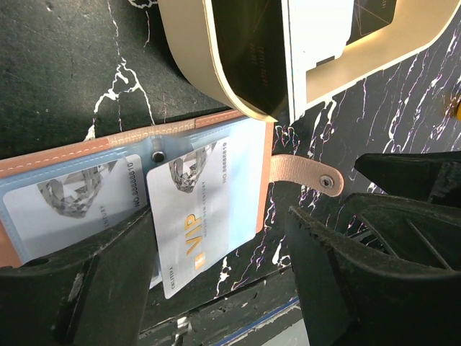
### Which side of the image centre is crowded by the tan tray at pixel (x=420, y=21), right or left?
right

### For a grab at the centre of this view, which way would the grab be too far relative to the tan tray at pixel (x=420, y=21), right or left?
left

